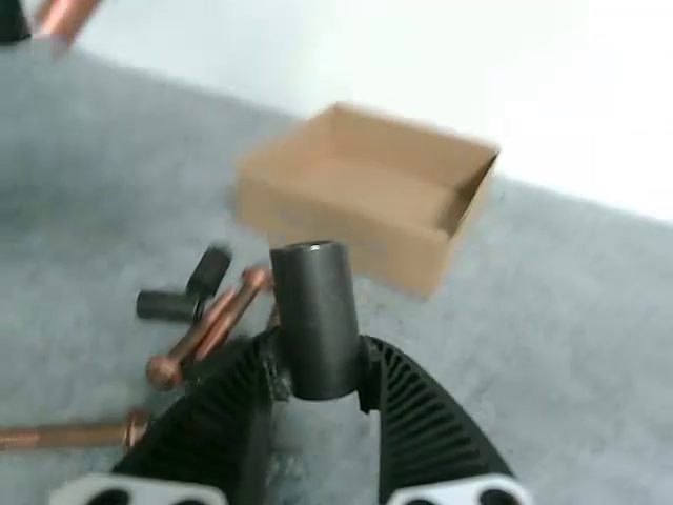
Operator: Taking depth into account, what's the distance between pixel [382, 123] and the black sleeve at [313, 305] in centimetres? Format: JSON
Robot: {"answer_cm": 33.2}
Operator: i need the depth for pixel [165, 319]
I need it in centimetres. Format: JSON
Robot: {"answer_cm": 27.1}
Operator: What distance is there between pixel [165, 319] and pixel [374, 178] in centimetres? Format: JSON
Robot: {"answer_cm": 23.1}
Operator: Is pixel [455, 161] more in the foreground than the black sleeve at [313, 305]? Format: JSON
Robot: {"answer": false}
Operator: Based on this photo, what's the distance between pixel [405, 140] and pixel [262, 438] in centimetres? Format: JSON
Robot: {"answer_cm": 35.9}
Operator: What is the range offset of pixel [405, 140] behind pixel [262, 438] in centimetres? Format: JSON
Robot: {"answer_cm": 32.5}
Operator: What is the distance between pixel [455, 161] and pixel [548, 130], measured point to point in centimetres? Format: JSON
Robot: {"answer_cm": 9.3}
